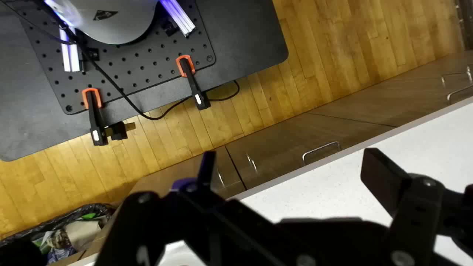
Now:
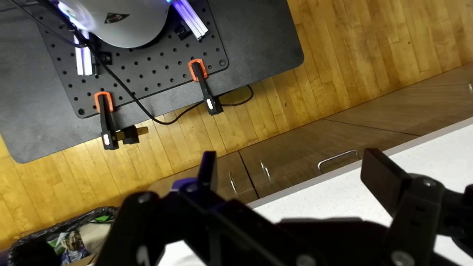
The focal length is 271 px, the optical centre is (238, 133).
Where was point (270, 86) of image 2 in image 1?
[255, 81]
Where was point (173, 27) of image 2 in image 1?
[160, 24]
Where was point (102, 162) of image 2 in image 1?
[87, 160]
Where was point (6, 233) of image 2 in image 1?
out of view
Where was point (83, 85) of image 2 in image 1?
[70, 81]
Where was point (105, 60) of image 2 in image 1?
[92, 57]
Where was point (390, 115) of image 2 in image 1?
[370, 108]
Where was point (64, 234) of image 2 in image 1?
[50, 233]
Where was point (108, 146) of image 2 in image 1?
[97, 142]
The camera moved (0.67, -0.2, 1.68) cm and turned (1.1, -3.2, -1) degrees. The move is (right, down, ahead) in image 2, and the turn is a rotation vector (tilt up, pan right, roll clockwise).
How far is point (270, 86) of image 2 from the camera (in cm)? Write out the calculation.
Match in image 1: (255, 81)
Lens distortion: small
With the camera's turn undone = (255, 81) rotated by (-1.1, 3.2, 1) degrees = (271, 87)
Shift in x = 271 - 270 = 1 px, too small to triangulate
Estimated depth ≈ 139.1 cm
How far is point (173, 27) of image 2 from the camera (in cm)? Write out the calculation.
Match in image 1: (160, 24)
Lens distortion: small
With the camera's turn undone = (160, 24) rotated by (-1.1, 3.2, 1) degrees = (178, 30)
Shift in x = 178 - 173 = 5 px, too small to triangulate
Estimated depth ≈ 48.9 cm
